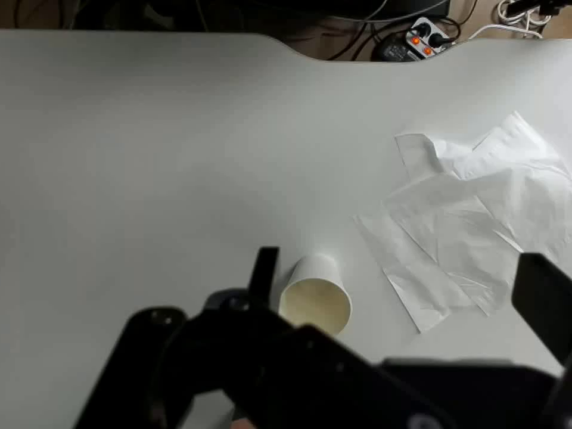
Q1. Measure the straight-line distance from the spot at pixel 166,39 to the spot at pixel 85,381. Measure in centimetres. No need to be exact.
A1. 53 centimeters

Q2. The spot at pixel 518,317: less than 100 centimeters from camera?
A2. Yep

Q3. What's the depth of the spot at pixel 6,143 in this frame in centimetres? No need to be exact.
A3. 60 centimeters

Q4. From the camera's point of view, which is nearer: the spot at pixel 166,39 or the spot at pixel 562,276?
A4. The spot at pixel 562,276

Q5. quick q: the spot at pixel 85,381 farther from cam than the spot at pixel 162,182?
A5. Yep

